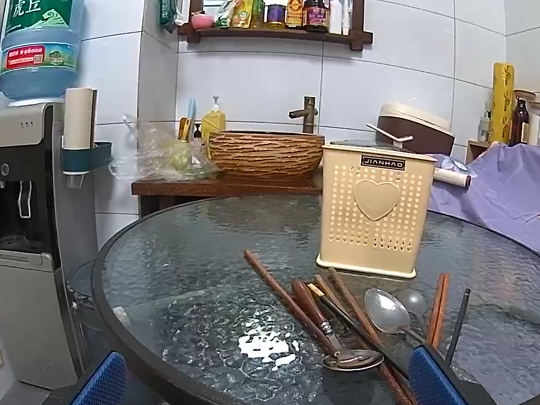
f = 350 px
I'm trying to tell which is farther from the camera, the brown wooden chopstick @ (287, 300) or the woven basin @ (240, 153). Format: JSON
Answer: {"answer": "woven basin"}
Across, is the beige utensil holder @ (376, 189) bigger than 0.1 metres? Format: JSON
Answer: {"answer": true}
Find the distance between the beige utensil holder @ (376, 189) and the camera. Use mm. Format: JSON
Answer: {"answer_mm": 405}
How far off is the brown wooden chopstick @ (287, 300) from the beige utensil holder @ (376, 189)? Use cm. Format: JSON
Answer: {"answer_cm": 17.2}
